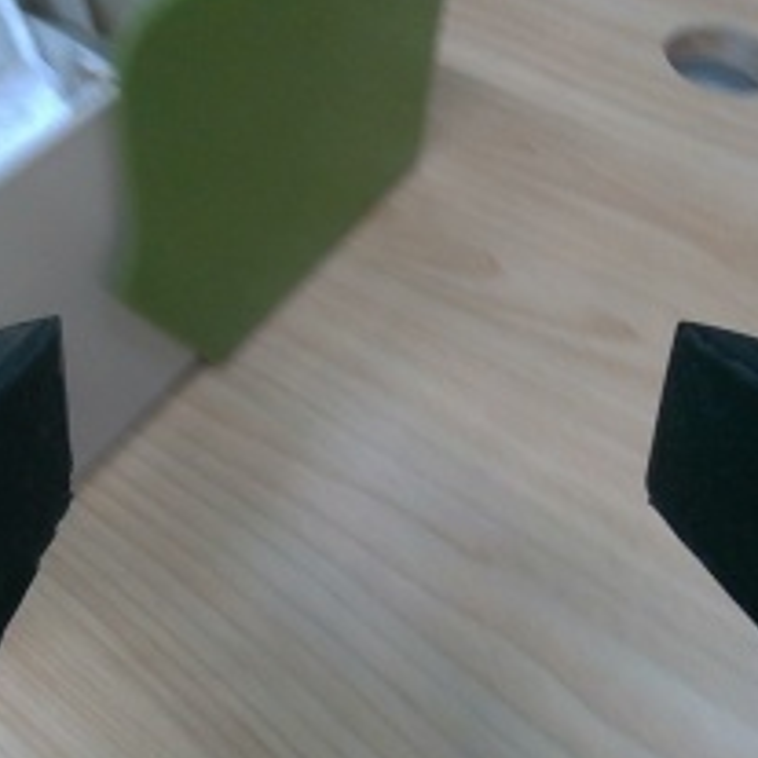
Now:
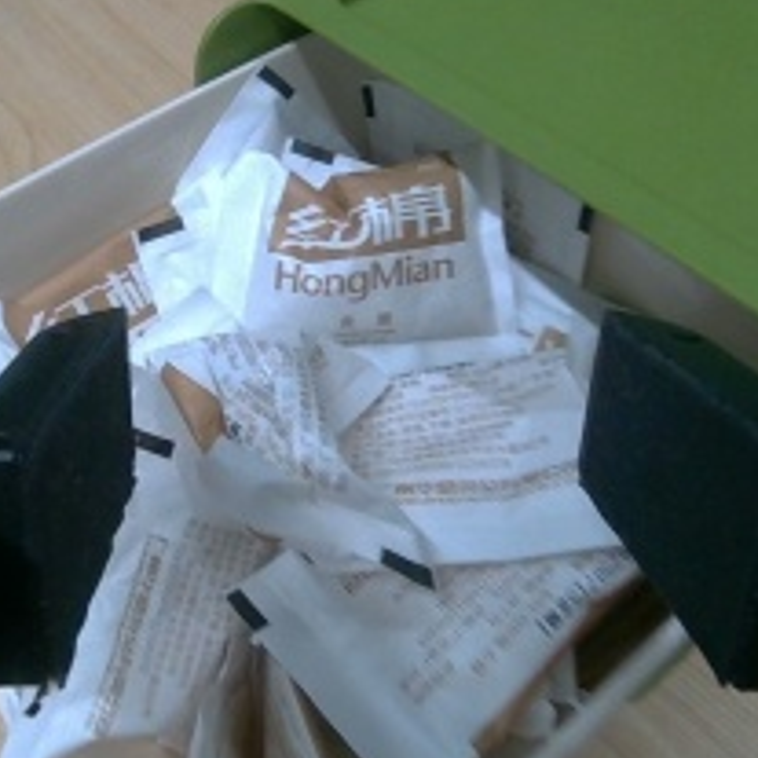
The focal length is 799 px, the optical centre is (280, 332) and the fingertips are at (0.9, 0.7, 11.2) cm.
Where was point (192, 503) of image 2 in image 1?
out of view
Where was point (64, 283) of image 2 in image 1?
out of view
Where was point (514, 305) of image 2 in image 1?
[36, 48]
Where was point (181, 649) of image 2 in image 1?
out of view
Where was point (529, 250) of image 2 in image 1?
[48, 10]
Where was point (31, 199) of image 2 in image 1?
out of view
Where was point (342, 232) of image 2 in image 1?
out of view
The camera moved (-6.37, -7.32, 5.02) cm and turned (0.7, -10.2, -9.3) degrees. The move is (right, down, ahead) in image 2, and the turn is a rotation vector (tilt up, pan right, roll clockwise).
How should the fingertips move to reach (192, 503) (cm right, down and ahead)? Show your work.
Same point in image 1: out of view, so can't triangulate
Estimated depth ≈ 14.8 cm
Right of the camera = (x - centre x) × depth / focal length = (192 - 280) × 14.8 / 799 = -1.6 cm
Down from the camera = (y - centre y) × depth / focal length = (503 - 332) × 14.8 / 799 = 3.2 cm
From the fingertips = (right, down, depth) - fingertips = (-1.6, 3.2, 14.8) - (0.9, 0.7, 11.2) = (-2.5, 2.5, 3.6) cm
Is that point where the fingertips would close? no
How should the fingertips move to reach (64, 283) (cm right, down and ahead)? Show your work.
Same point in image 1: out of view, so can't triangulate
Estimated depth ≈ 16.8 cm
Right of the camera = (x - centre x) × depth / focal length = (64 - 280) × 16.8 / 799 = -4.5 cm
Down from the camera = (y - centre y) × depth / focal length = (283 - 332) × 16.8 / 799 = -1.0 cm
From the fingertips = (right, down, depth) - fingertips = (-4.5, -1.0, 16.8) - (0.9, 0.7, 11.2) = (-5.4, -1.7, 5.6) cm
Is that point where the fingertips would close? no
